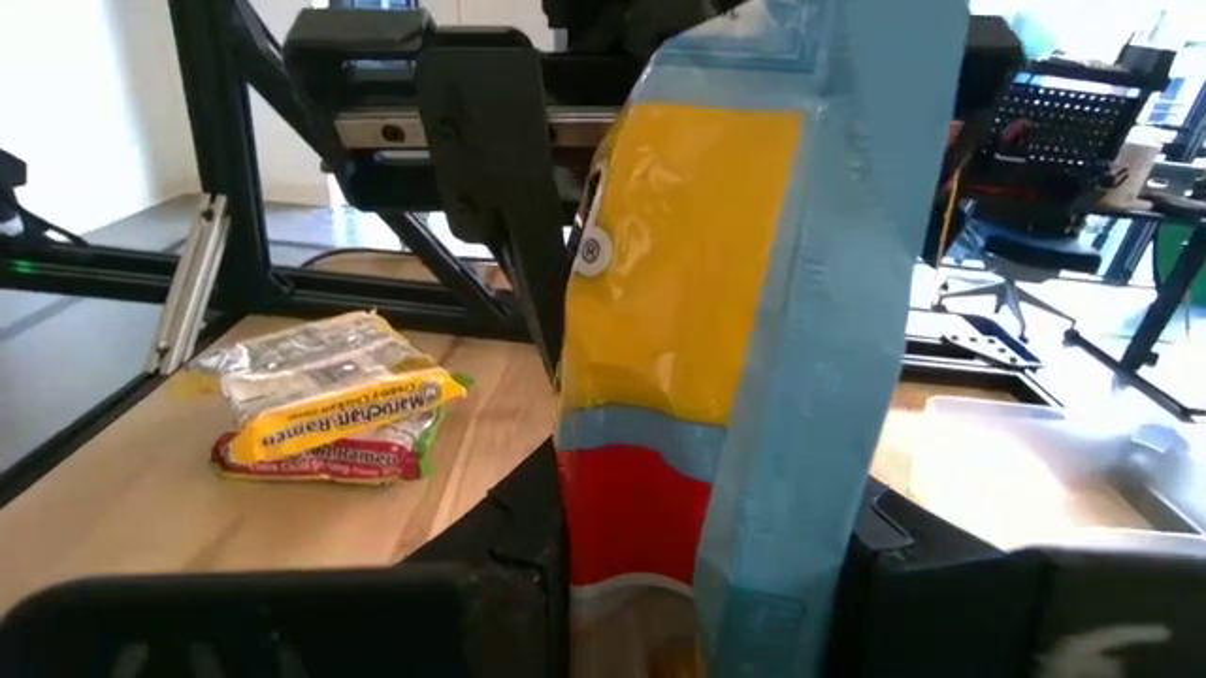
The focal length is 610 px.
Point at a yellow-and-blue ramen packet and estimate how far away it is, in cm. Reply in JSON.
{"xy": [760, 204], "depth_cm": 6.2}
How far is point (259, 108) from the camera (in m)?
0.486
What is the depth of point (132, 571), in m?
0.305
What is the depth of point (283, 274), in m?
0.571
